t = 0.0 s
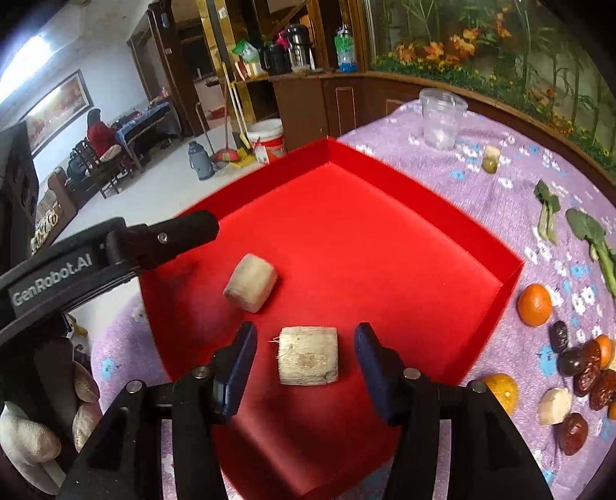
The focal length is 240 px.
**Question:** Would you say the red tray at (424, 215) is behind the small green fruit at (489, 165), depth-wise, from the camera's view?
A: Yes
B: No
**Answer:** B

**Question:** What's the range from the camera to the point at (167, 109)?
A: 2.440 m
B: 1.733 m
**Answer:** A

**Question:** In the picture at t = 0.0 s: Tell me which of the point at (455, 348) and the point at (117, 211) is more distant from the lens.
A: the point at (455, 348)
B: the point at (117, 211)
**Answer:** B

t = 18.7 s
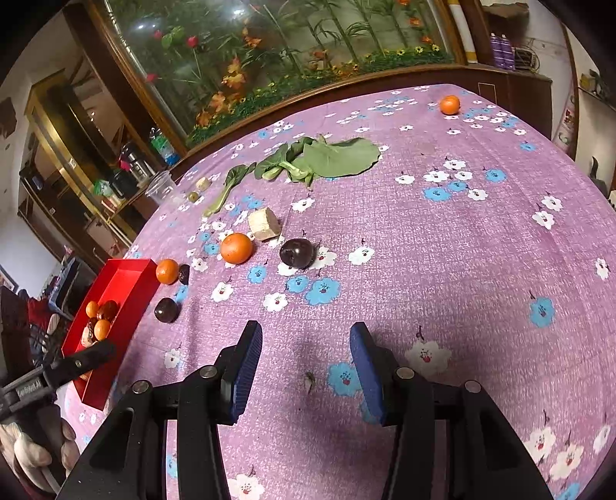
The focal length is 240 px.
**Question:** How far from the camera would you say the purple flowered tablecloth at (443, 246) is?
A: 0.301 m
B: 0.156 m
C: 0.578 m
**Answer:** B

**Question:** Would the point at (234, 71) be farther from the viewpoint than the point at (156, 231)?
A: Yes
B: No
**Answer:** A

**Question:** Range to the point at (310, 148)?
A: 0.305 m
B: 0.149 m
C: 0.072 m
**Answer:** A

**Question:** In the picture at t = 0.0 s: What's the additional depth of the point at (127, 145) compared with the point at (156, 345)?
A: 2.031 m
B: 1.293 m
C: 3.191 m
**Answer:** A

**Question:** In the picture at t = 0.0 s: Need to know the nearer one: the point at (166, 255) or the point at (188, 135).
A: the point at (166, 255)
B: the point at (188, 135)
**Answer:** A

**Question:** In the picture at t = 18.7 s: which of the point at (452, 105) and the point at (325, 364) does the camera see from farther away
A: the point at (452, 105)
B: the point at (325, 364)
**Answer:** A

